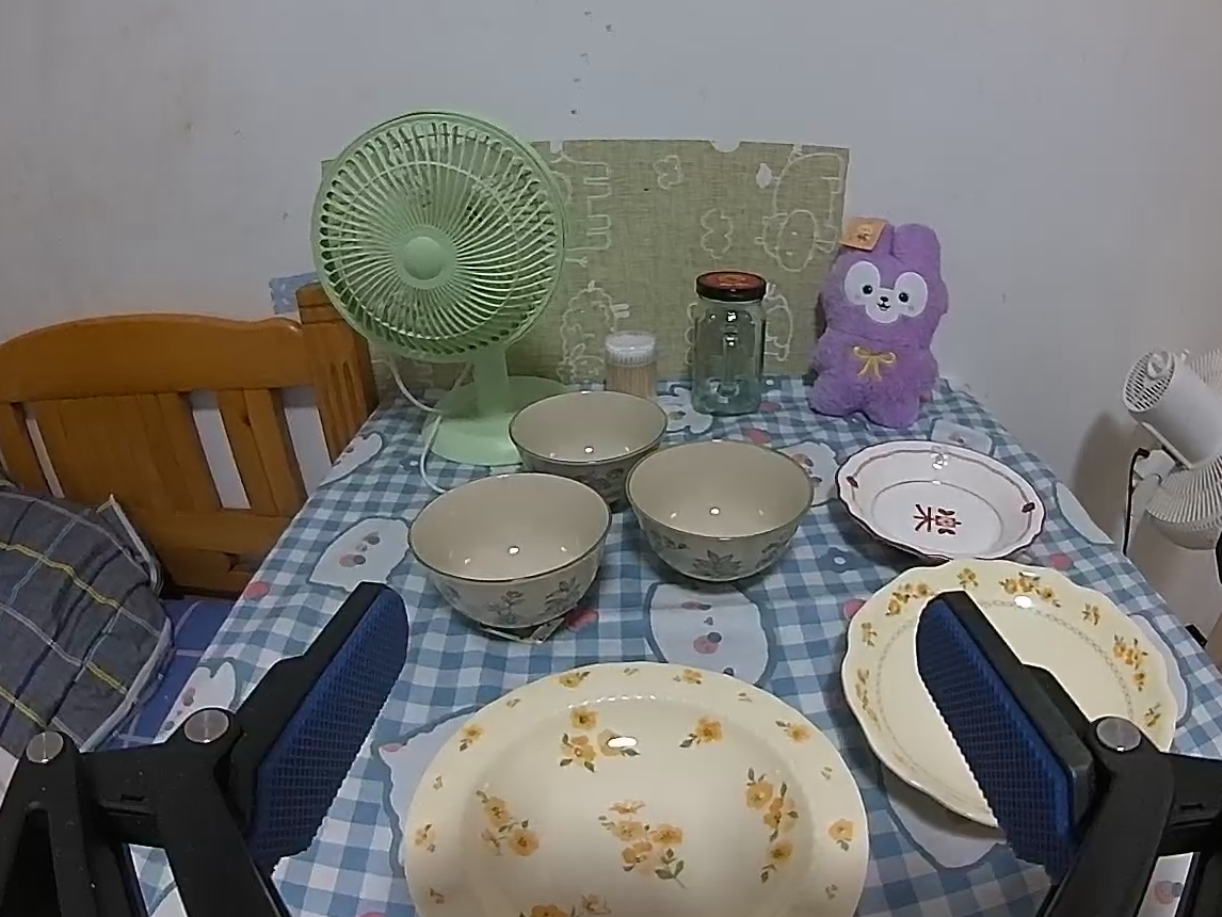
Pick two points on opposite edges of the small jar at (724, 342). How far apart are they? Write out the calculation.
True span ≈ 7.2 cm
Opposite edges: (693, 341), (763, 344)
Span in the image = √((763 − 693)² + (344 − 341)²) = 70 px
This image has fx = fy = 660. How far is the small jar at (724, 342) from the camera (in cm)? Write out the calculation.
Distance from the camera = focal length × true span ÷ span in the image = 660 × 7.2 ÷ 70 = 67.9 cm
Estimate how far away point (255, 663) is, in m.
0.350
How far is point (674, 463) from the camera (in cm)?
48.5
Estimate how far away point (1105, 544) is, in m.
0.461
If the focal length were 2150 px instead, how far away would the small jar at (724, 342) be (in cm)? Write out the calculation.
Distance from the camera = focal length × true span ÷ span in the image = 2150 × 7.2 ÷ 70 = 221.1 cm
